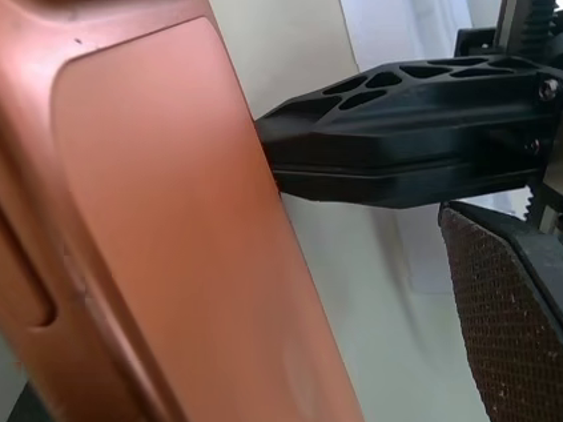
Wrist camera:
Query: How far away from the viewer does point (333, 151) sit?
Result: 4 in.
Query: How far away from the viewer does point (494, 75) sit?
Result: 5 in.
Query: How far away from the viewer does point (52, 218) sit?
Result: 2 in.
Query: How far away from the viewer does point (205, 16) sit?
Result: 4 in.
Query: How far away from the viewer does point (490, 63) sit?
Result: 5 in.
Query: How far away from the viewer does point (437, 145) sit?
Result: 5 in.
